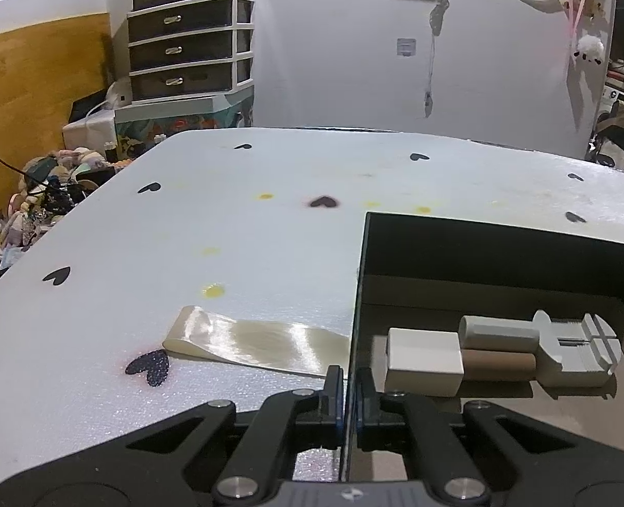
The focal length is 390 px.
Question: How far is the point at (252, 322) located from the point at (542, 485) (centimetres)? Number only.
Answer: 20.5

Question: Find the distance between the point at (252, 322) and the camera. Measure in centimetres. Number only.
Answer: 23.9

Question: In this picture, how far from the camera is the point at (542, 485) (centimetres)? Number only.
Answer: 4.8

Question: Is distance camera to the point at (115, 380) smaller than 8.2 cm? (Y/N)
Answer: N

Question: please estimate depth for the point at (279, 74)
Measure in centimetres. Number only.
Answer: 113.1

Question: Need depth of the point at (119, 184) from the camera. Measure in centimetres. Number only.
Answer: 46.5

